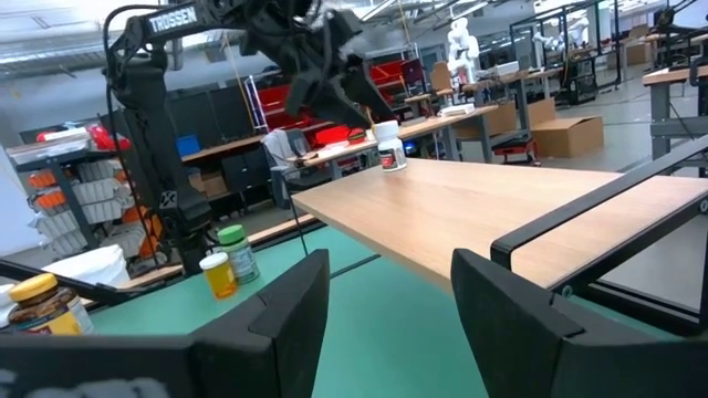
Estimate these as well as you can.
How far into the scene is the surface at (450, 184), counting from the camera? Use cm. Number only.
37.4
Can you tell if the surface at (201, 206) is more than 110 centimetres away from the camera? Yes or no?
No.
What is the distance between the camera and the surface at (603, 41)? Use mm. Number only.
4271
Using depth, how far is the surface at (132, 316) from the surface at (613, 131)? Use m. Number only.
4.651
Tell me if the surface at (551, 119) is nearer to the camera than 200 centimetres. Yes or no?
No.
